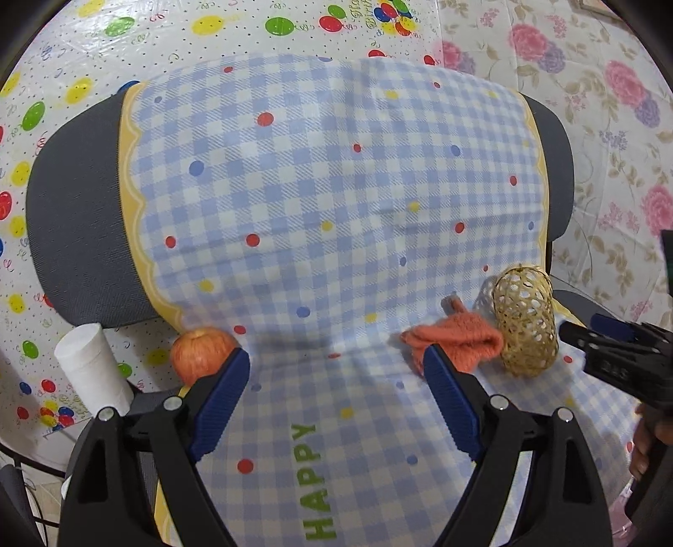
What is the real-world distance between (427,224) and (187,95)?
11.96 inches

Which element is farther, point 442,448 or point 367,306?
point 367,306

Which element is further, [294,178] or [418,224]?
[418,224]

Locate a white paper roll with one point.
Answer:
[91, 370]

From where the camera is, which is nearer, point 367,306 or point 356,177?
point 356,177

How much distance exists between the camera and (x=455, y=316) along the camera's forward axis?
28.4 cm

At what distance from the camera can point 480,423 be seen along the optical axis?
0.064 m

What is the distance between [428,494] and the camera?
136mm

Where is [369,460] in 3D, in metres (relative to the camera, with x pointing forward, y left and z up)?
(0.173, -0.027, -0.141)

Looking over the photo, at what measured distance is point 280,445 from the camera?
194 millimetres

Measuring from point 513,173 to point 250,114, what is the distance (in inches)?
13.90

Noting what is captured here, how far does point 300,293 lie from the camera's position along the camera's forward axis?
274 millimetres

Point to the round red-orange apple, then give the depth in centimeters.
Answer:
[202,351], 23.7 centimeters

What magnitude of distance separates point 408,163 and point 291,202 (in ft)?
0.454

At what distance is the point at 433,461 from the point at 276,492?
0.129 m

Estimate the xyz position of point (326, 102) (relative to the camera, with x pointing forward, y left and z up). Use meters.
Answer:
(0.206, 0.009, 0.175)

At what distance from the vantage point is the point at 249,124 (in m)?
0.197

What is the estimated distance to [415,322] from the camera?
1.097 ft

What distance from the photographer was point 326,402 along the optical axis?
23.0cm
